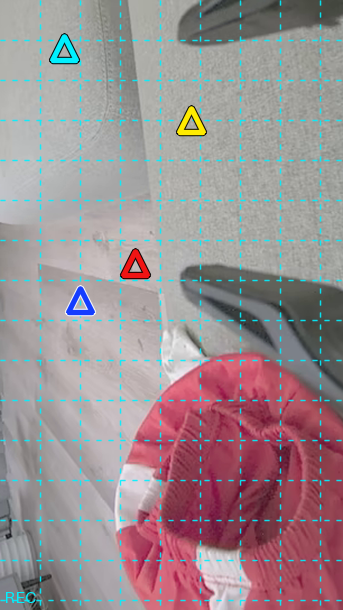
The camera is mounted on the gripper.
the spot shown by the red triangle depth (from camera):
143.9 centimetres
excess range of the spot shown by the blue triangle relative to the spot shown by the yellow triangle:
156.4 centimetres
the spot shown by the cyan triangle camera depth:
61.9 centimetres
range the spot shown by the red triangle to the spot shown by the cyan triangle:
84.6 centimetres
